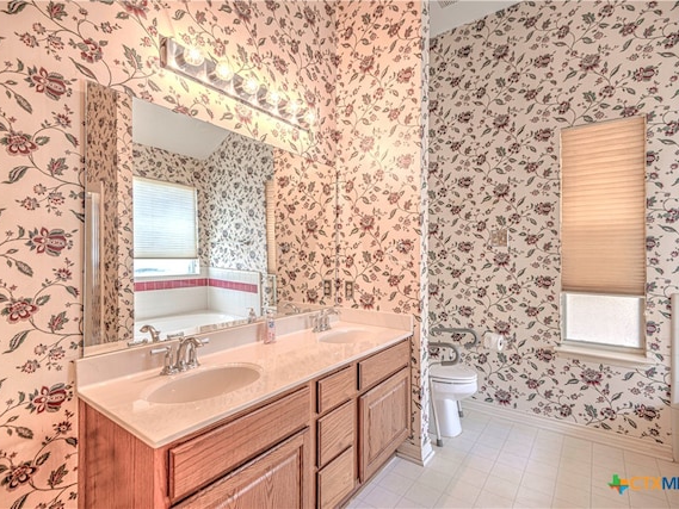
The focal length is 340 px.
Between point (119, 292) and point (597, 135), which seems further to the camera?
point (597, 135)

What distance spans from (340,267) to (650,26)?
8.21 feet

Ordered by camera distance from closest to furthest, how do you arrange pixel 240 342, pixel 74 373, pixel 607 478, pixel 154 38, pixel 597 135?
pixel 74 373
pixel 154 38
pixel 240 342
pixel 607 478
pixel 597 135

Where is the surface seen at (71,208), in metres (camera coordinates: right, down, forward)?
(-0.93, -0.16, 1.14)

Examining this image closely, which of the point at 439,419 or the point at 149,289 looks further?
the point at 439,419

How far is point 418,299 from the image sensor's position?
6.92 ft

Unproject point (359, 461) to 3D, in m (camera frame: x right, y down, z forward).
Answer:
(0.10, 1.02, 1.67)

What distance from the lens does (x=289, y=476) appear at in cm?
124

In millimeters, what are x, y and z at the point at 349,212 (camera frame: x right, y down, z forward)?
(63, -294, 2385)

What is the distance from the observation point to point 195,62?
1472 mm

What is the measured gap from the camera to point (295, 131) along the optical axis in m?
2.11

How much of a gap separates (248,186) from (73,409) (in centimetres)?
122

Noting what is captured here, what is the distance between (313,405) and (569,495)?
1.58m

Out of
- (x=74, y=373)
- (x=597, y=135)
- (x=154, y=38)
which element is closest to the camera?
(x=74, y=373)

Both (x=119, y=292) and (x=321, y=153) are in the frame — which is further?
(x=321, y=153)

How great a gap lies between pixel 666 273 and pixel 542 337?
83 centimetres

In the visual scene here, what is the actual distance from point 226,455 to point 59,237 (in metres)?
0.91

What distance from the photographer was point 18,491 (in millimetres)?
1017

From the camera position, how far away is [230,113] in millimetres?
1697

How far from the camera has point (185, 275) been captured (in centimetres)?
154

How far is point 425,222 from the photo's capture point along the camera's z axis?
2175 mm

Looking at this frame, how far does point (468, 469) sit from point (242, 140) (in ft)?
7.58

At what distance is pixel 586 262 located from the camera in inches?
96.5
